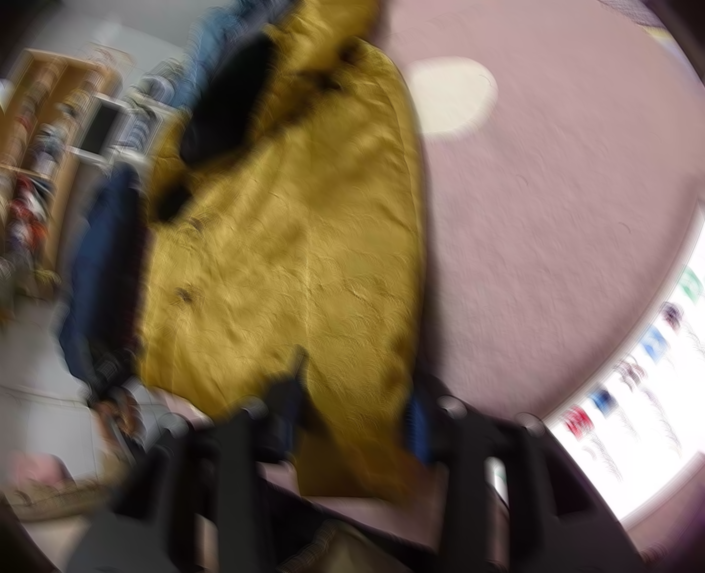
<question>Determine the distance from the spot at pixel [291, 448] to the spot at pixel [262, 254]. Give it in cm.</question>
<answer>About 13.6 centimeters</answer>
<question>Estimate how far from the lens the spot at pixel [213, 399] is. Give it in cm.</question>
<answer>About 18.1 centimeters</answer>
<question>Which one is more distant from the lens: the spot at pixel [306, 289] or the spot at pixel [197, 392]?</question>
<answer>The spot at pixel [197, 392]</answer>
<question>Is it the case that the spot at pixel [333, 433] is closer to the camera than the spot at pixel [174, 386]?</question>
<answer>Yep</answer>
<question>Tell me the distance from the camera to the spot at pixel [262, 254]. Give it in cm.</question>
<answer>About 17.8 centimeters</answer>
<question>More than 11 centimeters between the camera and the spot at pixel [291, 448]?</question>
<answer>Nope</answer>
